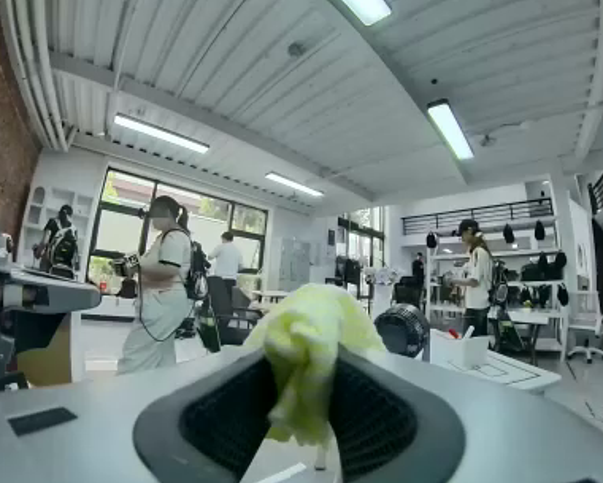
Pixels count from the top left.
Can you tell how far the fan @ (403, 331) is from the camera? A rough figure will do.
0.6 metres

Can you tell how far the spot at pixel (199, 143) is from the camera? A rough figure will do.
2.7 metres

Can you tell how far the spot at pixel (126, 305) is from the camera? A rough figure will do.
3.6 metres

Can you tell how far the spot at pixel (229, 73) is from the camera? A rough figure will do.
2.0 metres

Can you tell how far the spot at pixel (143, 96) is from the camera? A rough figure will do.
2.1 metres

Can you tell how far the spot at pixel (134, 30) is from the camera? A rough figure will do.
1.4 metres

How far is the spot at pixel (200, 69) from where the picture was taken? A rough figure will do.
1.9 metres

I want to know how far the spot at pixel (288, 92) is from the camera. A rough figure will do.
2.3 metres

